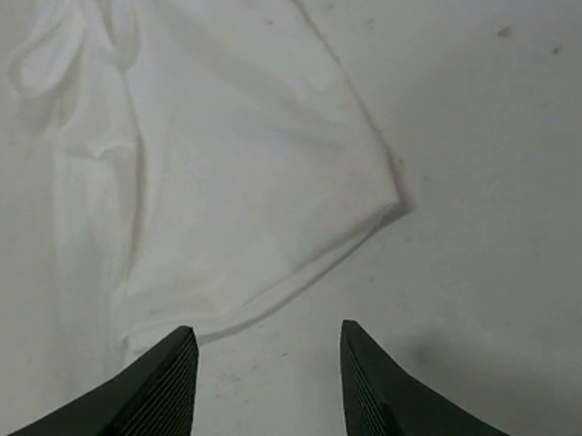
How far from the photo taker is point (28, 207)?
39.6 centimetres

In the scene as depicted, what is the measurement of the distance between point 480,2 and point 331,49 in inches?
2.06

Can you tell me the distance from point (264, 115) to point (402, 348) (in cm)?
9.7

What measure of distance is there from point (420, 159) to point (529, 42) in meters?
0.041

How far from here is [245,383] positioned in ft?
0.748

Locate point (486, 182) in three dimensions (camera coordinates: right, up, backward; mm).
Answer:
(50, 9, -155)

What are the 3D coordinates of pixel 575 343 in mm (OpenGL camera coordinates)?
(66, -29, -138)

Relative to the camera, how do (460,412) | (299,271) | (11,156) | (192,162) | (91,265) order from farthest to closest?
1. (11,156)
2. (91,265)
3. (192,162)
4. (299,271)
5. (460,412)

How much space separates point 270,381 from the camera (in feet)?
0.713

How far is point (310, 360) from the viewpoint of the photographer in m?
0.202

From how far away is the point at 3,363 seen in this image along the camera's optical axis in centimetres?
44.2

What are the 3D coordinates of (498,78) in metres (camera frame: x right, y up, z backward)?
(0.052, 0.035, -0.153)

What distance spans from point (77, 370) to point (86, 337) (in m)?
0.026

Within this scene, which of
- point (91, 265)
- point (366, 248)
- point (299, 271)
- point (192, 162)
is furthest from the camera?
point (91, 265)

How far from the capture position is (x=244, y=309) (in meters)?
0.228

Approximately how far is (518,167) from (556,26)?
33 millimetres

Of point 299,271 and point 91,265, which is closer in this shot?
point 299,271

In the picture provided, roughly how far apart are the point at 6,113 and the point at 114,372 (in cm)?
21.8

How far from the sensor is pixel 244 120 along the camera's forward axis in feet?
0.747

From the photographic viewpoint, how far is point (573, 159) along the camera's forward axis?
13.9cm

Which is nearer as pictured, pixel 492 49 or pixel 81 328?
pixel 492 49

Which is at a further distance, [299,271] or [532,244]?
[299,271]

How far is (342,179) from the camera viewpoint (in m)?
0.192
